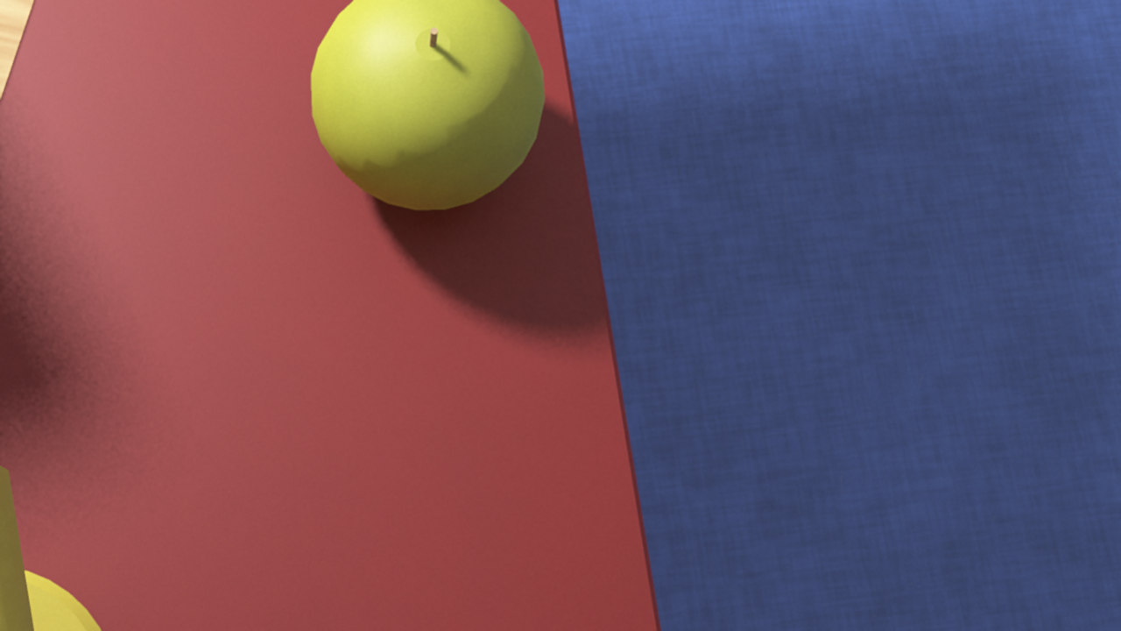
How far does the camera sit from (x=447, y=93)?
70.0 cm

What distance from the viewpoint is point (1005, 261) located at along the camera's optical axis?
1621 millimetres

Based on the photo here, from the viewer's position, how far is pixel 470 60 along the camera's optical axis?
27.71 inches

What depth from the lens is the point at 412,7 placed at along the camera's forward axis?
2.326 ft

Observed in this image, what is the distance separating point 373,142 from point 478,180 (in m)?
0.040

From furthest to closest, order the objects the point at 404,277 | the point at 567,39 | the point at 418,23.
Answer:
the point at 567,39, the point at 404,277, the point at 418,23

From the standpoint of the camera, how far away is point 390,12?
2.326 ft

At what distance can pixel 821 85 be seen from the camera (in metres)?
1.656

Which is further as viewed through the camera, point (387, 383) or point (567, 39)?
point (567, 39)

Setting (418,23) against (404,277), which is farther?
(404,277)

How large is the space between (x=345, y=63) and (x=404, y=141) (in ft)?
0.113

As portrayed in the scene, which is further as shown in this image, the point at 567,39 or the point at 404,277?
the point at 567,39

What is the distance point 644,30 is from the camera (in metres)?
1.655

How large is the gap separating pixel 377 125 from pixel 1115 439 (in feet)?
3.339

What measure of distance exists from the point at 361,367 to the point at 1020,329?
0.963 meters

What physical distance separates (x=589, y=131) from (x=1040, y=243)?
14.49 inches

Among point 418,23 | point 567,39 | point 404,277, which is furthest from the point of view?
point 567,39

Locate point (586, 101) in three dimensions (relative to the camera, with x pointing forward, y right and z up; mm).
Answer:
(1629, 20, 170)

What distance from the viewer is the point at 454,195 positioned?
28.51 inches

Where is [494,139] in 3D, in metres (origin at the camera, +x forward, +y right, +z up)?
(0.711, -0.023, 0.061)

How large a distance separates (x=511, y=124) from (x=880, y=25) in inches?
40.12

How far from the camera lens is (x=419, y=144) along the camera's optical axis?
2.307 feet

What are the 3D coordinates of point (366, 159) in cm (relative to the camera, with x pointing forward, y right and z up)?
(71.2, -6.7, 5.4)
